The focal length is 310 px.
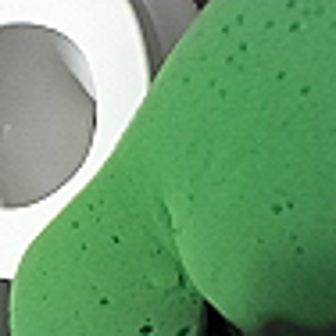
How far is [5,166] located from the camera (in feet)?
1.694

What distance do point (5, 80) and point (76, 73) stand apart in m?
0.115

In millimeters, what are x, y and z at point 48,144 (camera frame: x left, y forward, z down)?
(212, 561, -41)

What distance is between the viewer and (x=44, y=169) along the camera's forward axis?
0.549 m

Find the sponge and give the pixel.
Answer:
(305,162)

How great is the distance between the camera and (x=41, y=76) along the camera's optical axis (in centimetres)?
54.9

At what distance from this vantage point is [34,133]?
0.551 metres

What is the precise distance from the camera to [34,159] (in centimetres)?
54.5

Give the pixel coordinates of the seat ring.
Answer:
(126,80)

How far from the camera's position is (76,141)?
0.588m

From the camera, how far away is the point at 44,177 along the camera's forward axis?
0.545 m

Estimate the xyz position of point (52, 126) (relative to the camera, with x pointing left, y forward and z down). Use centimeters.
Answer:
(20.8, 56.6, -7.4)

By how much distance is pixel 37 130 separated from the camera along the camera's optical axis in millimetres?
554
